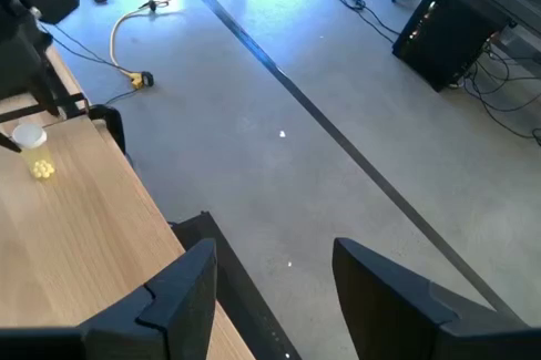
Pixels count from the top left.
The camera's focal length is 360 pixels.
### is the gripper right of the small bottle
Answer yes or no.
yes

